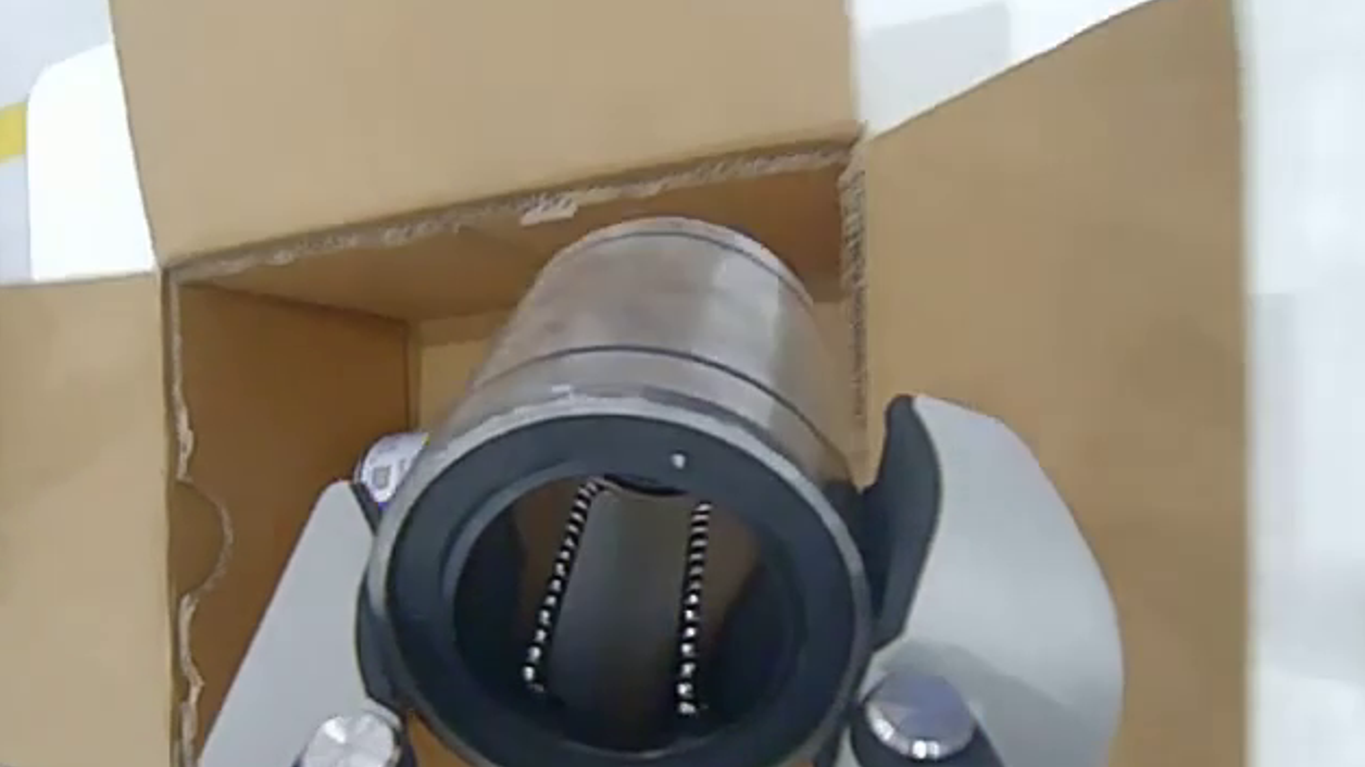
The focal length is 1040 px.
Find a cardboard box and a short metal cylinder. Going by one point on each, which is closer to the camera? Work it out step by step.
Cardboard box: at (570, 7), depth ~ 31.9 cm
Short metal cylinder: at (618, 572), depth ~ 12.2 cm
Depths: 12.2 < 31.9
Answer: short metal cylinder
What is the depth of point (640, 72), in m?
0.315
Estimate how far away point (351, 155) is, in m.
0.373
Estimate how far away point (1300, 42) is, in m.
0.371
